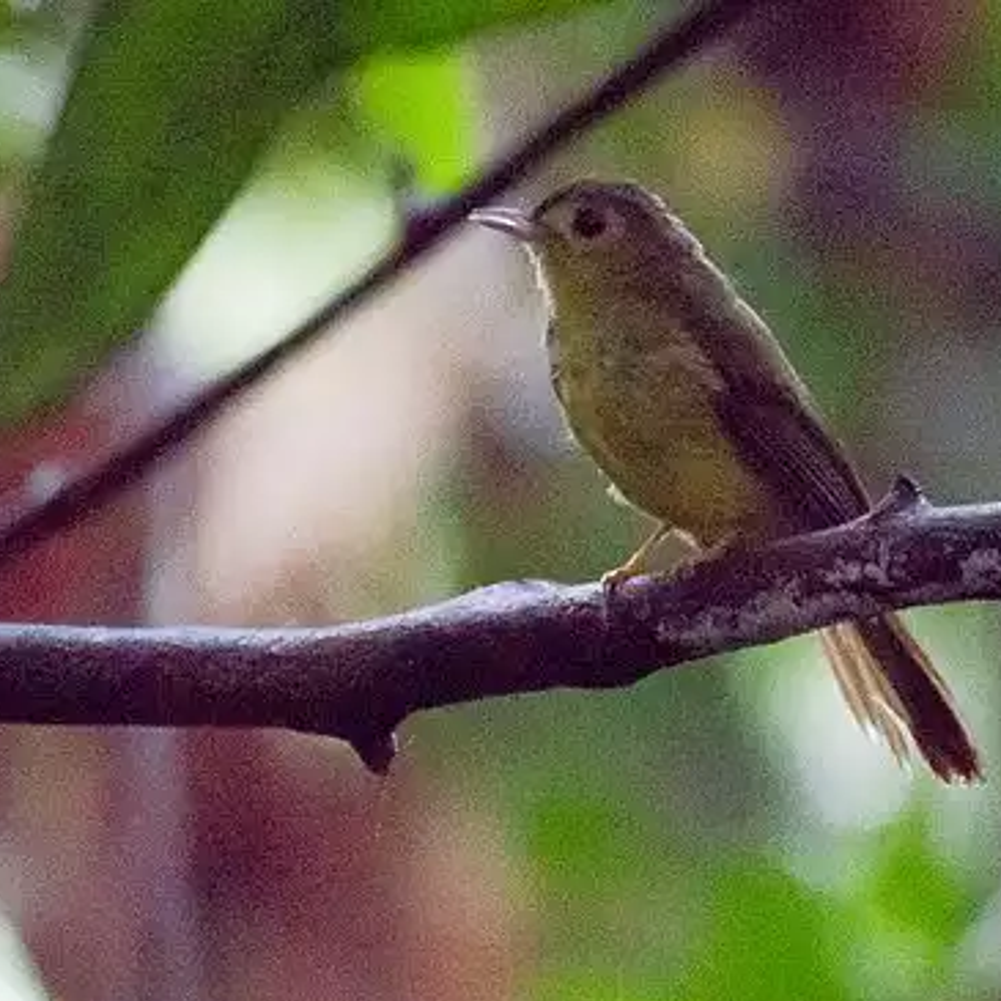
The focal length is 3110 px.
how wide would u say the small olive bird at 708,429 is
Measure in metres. Approximately 0.042 meters.
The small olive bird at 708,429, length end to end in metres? I'd put the small olive bird at 708,429 at 0.145 meters.
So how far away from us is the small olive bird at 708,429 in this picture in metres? Somewhere near 0.627 meters.
